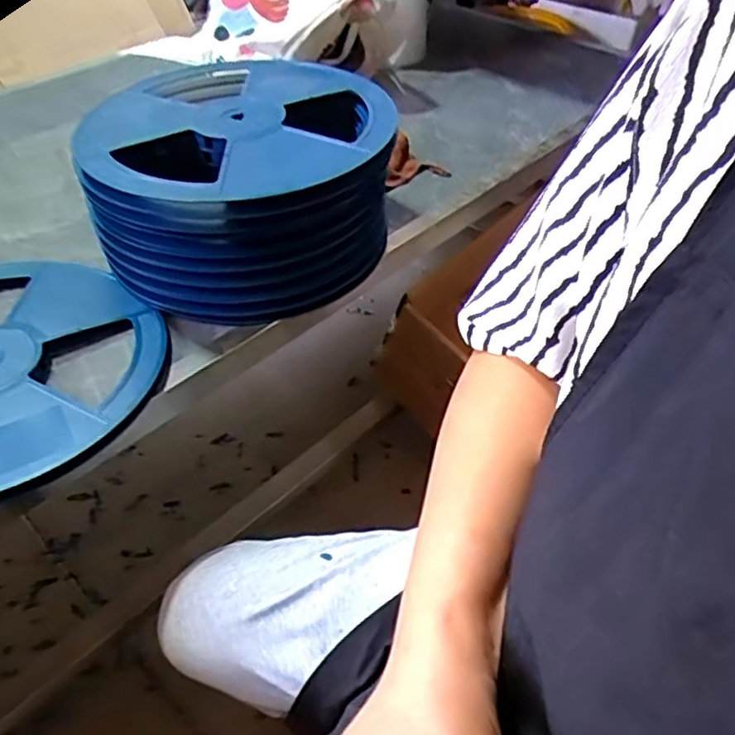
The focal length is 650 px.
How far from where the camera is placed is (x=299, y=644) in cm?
52.4

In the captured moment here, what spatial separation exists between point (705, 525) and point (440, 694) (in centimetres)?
11.2

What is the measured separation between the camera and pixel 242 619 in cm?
54.9

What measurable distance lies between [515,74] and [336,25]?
1.226 feet

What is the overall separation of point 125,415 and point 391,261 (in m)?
0.356

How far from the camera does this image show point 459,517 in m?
0.299

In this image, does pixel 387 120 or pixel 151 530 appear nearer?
pixel 387 120

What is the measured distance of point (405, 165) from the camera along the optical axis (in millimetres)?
845

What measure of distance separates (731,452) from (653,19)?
1.543 m

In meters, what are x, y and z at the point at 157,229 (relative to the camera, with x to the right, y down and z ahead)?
(-0.193, -0.127, 0.599)

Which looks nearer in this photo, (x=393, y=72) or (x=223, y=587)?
(x=223, y=587)

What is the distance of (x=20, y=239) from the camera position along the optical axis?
77.6 cm

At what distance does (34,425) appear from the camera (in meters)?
0.558

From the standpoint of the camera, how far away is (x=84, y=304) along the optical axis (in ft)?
2.192

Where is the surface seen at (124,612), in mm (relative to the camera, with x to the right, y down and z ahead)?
(-295, 298, 791)

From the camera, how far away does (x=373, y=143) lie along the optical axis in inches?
24.14

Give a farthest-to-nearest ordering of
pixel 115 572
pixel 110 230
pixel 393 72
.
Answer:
pixel 393 72 > pixel 115 572 > pixel 110 230

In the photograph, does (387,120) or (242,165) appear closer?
(242,165)

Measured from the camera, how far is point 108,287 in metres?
0.686

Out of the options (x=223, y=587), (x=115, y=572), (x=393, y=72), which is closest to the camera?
(x=223, y=587)

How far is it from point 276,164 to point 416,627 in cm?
44.3

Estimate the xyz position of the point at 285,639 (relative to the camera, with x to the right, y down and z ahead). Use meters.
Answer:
(-0.066, 0.222, 0.531)

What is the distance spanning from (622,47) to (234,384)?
101.5 centimetres
